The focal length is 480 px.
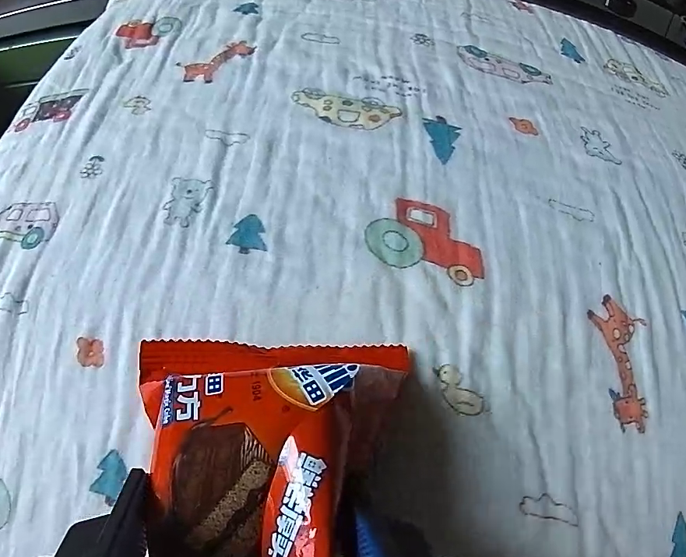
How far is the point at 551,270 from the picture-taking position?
0.584 feet

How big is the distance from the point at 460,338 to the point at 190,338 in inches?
3.70

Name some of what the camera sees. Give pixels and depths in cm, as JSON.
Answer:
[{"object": "red snack wrapper", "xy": [249, 494], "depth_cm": 9.1}, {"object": "patterned tablecloth", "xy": [319, 159], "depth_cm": 20.3}]

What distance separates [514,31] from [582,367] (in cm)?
22.5

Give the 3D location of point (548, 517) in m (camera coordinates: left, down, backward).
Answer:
(-0.071, 0.072, -0.132)

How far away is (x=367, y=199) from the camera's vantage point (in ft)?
0.629

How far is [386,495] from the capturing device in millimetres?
135

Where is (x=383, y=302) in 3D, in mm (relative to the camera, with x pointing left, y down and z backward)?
(-14, 8, -168)

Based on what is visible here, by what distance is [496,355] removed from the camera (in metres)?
0.160

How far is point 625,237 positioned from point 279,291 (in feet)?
0.509

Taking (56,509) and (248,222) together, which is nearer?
(56,509)

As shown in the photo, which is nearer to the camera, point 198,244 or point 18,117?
point 198,244

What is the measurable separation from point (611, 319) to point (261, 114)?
177mm

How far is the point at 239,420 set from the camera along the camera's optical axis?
0.097 m

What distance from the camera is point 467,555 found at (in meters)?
0.126

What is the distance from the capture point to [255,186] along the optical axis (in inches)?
7.67

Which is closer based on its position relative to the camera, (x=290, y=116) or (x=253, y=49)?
(x=290, y=116)

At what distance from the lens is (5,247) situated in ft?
0.594
